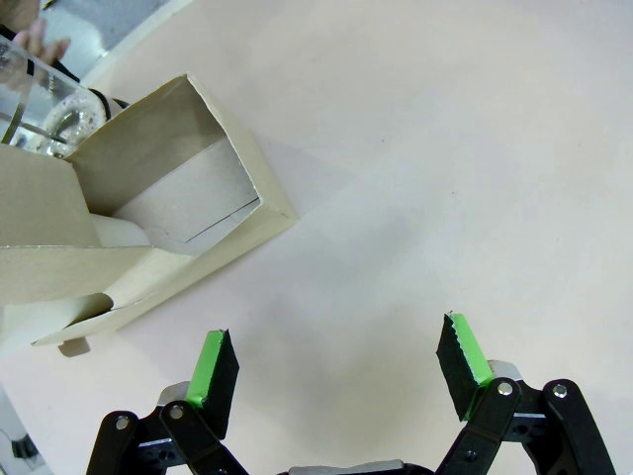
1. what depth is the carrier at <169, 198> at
26.1 cm
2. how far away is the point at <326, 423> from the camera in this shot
23.3 cm
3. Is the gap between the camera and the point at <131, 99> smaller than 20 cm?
No
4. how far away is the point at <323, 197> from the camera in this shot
24.4 cm
